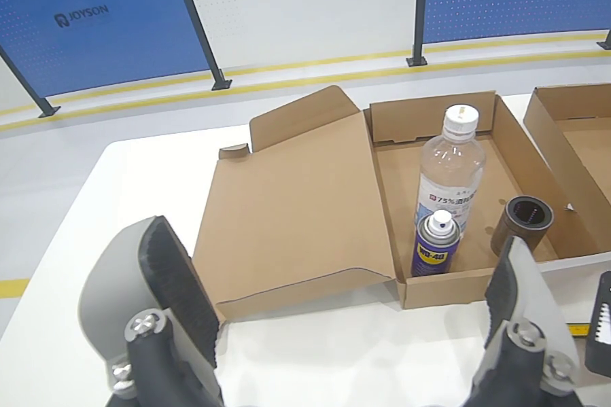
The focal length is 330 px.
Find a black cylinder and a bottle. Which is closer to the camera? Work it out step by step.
Black cylinder: pixel (525, 217), depth ≈ 37.8 cm
Bottle: pixel (452, 157), depth ≈ 31.8 cm
Depths: 31.8 < 37.8
Closer to the camera: bottle
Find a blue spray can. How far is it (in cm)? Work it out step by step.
Pixel: (438, 235)
Edge pixels: (415, 241), (457, 247)
Span in the image = √((457 - 415)² + (247 - 241)²) = 42 px
True span ≈ 4.1 cm
Depth = focal length × true span / span in the image = 330 × 4.1 / 42 = 32.2 cm
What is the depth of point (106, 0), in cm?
201.4
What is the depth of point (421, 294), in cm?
35.1
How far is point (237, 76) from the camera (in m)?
2.482
